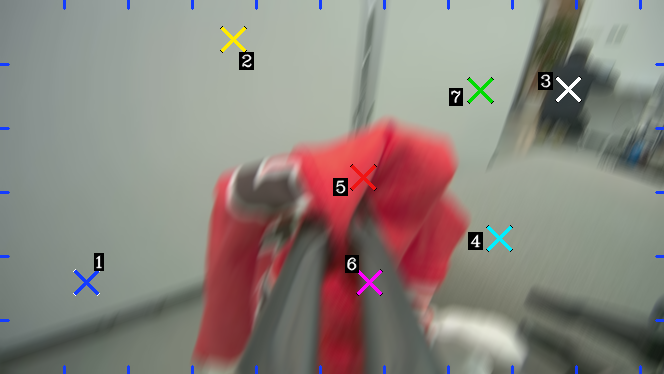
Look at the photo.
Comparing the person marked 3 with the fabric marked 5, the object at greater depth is the person.
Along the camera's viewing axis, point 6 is 6.8 centimetres out.
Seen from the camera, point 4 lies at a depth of 43.0 centimetres.
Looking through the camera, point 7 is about 103.4 centimetres away.
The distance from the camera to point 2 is 48.1 centimetres.
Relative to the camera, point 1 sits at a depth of 48.5 centimetres.
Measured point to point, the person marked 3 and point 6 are 370.6 centimetres apart.
